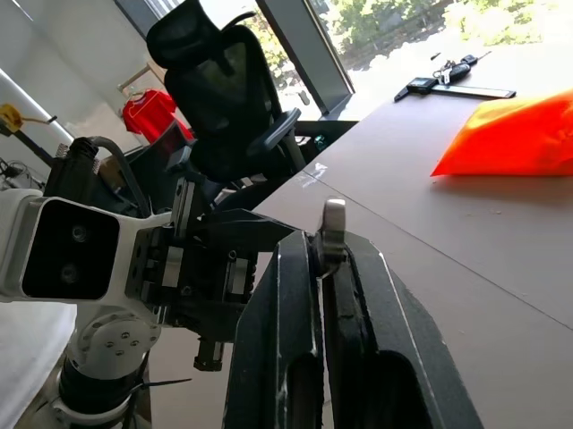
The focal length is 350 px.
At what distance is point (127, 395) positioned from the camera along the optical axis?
0.930 feet

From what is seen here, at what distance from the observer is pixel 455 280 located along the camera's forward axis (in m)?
0.353

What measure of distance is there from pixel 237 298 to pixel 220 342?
0.024 metres

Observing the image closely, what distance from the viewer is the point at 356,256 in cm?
7.9

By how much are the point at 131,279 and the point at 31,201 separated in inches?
2.25

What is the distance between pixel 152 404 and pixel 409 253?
37.3cm

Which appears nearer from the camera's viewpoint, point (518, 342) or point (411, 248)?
point (518, 342)

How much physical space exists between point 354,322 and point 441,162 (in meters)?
0.436

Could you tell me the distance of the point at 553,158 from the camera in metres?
0.345

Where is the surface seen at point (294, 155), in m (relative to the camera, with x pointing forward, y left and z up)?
(1.064, -0.032, 0.191)

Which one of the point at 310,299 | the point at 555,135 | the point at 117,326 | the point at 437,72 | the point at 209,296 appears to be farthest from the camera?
the point at 437,72

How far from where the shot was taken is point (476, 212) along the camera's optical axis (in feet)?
1.299

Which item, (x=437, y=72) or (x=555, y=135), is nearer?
(x=555, y=135)

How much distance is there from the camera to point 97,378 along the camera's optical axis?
0.259 metres

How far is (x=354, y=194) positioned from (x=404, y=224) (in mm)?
126

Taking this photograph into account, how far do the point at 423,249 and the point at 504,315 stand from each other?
113 millimetres

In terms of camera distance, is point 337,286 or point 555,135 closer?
point 337,286

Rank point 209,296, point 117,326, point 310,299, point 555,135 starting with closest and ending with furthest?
point 310,299
point 209,296
point 117,326
point 555,135

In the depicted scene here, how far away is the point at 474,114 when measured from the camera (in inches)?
18.04

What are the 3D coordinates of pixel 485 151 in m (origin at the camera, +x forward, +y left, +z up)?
(0.398, -0.229, 0.077)

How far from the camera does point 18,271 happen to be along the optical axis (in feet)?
0.466

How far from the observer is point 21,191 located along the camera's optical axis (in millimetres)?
164

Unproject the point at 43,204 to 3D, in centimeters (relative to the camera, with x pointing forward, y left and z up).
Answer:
(14.8, 10.2, 0.6)
